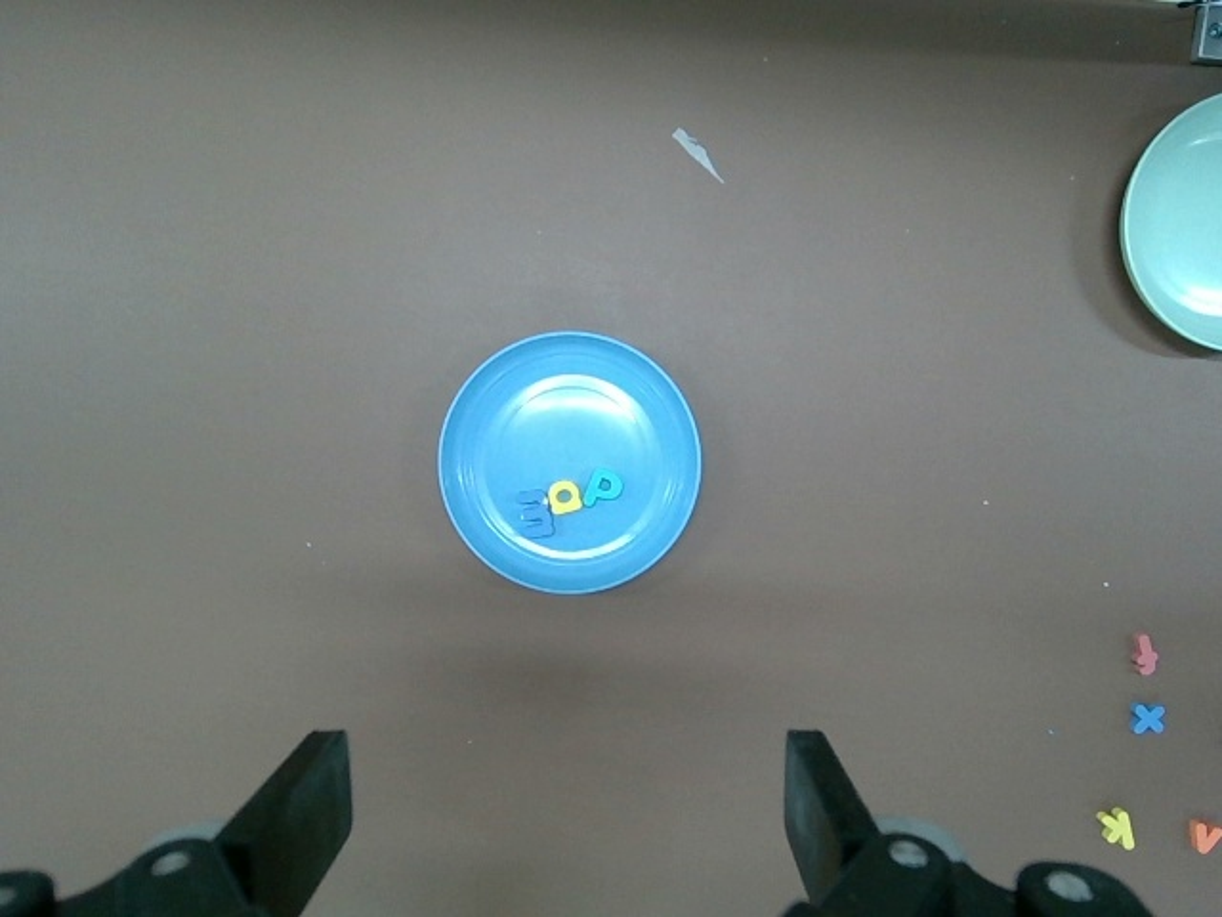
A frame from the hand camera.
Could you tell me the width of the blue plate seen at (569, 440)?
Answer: 196 mm
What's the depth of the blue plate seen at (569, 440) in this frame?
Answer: 575 mm
